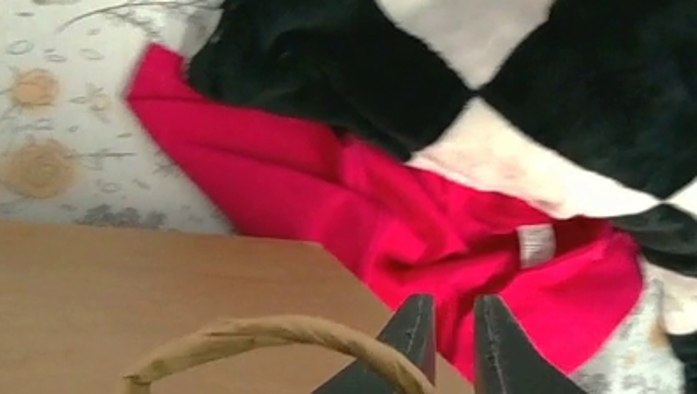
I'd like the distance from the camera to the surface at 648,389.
Looking through the camera, the surface at 648,389 is about 71.4 cm away.

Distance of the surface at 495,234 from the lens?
Looking through the camera, the surface at 495,234 is about 54.1 cm away.

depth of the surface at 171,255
Judging by eye, the surface at 171,255 is 37.2 cm from the camera.

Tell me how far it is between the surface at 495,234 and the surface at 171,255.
The estimated distance from the surface at 171,255 to the surface at 495,234 is 25.3 cm.

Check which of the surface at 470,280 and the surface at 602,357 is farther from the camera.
Seen from the camera, of the surface at 470,280 and the surface at 602,357 the further one is the surface at 602,357.

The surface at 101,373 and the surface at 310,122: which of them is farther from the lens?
Of the surface at 101,373 and the surface at 310,122, the more remote from the camera is the surface at 310,122.

